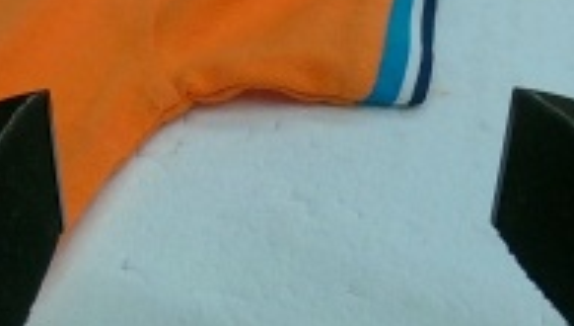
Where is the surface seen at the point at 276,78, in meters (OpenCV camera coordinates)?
(-0.004, -0.025, 0.193)

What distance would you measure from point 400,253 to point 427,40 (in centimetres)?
9.0

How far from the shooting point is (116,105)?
18.3 cm

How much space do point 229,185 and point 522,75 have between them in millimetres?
109

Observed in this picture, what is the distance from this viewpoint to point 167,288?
0.146m

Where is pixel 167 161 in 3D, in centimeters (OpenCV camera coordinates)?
(-3.3, 0.0, 17.6)

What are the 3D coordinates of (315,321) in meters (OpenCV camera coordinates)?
(0.006, 0.035, 0.143)

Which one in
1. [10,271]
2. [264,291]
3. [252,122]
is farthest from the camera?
[252,122]

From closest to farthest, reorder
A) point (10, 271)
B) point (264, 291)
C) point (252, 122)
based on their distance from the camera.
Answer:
1. point (10, 271)
2. point (264, 291)
3. point (252, 122)

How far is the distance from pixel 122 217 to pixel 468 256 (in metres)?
0.086

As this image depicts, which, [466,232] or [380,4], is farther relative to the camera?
[380,4]

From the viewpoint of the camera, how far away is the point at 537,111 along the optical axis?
0.332ft

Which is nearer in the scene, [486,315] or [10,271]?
[10,271]

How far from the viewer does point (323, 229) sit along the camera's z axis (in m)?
0.163

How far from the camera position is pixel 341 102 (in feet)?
0.648

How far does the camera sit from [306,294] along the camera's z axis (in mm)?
148

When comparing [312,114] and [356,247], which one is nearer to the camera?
[356,247]

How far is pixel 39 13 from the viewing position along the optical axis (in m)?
0.209

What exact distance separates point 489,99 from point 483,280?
7.3 cm

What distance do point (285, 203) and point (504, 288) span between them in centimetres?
5.6

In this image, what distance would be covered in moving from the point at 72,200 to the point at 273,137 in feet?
0.195

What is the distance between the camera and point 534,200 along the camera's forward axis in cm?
10.3

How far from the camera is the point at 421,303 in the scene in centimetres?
15.0
